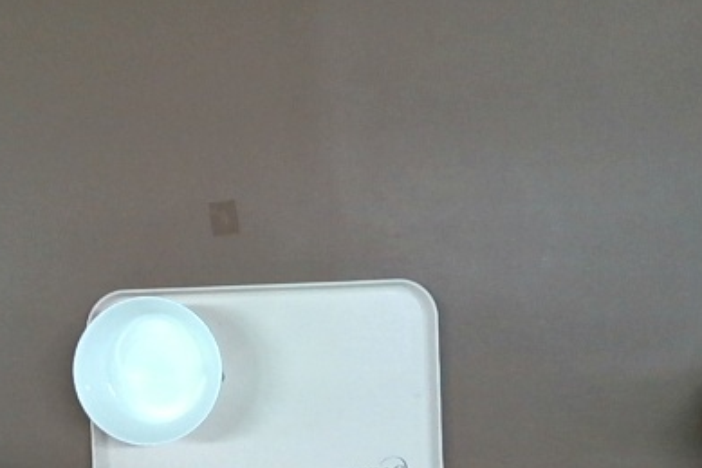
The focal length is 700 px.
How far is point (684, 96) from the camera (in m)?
0.618
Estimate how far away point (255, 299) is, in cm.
61.4
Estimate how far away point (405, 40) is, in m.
0.615
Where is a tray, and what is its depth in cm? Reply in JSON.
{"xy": [318, 441], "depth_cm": 61.6}
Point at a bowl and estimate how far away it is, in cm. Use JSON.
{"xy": [148, 365], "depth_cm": 59.7}
